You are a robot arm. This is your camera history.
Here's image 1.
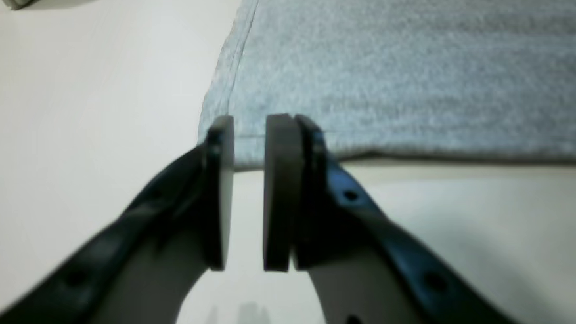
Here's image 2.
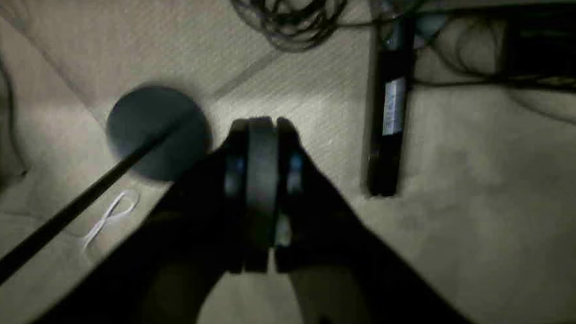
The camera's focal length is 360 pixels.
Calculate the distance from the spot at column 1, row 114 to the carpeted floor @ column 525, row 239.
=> 54.0 centimeters
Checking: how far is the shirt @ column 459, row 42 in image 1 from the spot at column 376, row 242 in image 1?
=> 26.3 centimeters
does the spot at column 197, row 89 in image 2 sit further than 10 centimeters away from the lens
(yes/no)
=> yes
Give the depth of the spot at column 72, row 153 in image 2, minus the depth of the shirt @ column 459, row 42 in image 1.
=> 6.4 centimeters
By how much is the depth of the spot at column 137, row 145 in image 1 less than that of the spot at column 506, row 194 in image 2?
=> 11.6 centimeters
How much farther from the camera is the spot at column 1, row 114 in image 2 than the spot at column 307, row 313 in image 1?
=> 17.4 centimeters
